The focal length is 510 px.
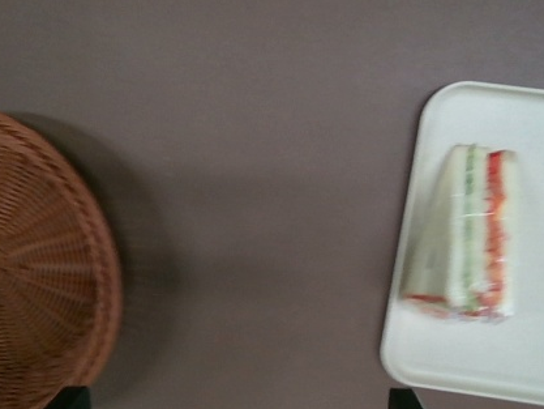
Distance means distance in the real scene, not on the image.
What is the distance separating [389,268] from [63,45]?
1.130 feet

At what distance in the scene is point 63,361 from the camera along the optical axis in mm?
461

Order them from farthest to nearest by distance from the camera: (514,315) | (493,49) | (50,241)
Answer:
(50,241)
(514,315)
(493,49)

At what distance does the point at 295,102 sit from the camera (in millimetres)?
431

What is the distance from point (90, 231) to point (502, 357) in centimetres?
37.3

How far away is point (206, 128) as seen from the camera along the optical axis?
0.44 meters

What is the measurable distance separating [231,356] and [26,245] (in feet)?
0.71

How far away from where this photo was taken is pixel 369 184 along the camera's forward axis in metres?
0.43

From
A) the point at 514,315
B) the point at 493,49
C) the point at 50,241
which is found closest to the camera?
the point at 493,49

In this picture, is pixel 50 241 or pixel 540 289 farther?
pixel 50 241

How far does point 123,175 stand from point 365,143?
8.52 inches

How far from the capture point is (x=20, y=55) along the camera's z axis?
17.88 inches

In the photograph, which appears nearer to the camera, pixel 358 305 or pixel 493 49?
pixel 493 49

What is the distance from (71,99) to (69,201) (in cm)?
10.1

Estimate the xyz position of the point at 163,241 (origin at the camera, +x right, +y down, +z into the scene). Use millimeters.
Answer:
(-99, 34, 464)

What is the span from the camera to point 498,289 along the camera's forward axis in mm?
382

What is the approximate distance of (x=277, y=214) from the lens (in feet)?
1.47

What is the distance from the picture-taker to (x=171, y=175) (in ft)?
1.49

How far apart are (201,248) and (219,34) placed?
185 millimetres

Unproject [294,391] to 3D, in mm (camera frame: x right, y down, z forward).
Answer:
(21, 177, 471)

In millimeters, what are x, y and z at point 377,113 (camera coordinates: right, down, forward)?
(88, -76, 424)

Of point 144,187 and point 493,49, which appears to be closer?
point 493,49

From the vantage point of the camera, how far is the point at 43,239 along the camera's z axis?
0.47 m
